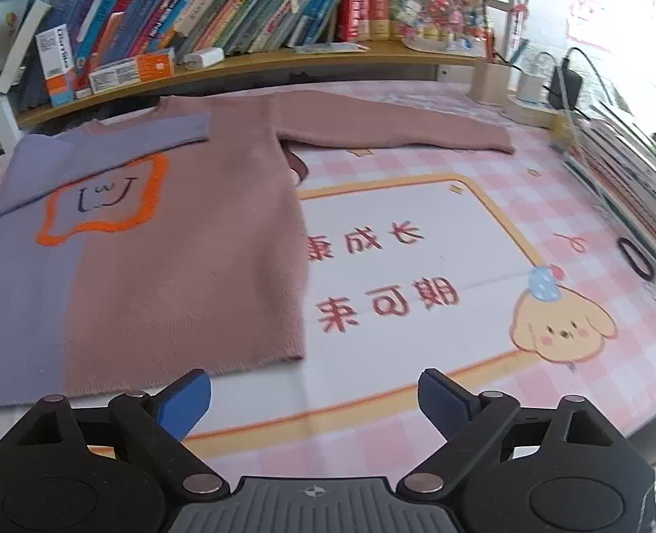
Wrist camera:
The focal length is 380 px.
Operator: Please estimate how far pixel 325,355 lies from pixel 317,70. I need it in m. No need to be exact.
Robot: 0.71 metres
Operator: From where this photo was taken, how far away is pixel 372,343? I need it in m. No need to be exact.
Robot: 0.22 metres
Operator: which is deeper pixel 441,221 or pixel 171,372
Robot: Pixel 441,221
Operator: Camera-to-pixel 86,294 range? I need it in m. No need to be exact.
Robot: 0.23 metres
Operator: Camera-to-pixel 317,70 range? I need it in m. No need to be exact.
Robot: 0.74 metres
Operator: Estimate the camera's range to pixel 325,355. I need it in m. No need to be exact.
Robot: 0.21 metres
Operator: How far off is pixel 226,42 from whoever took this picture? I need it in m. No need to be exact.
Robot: 0.55 metres
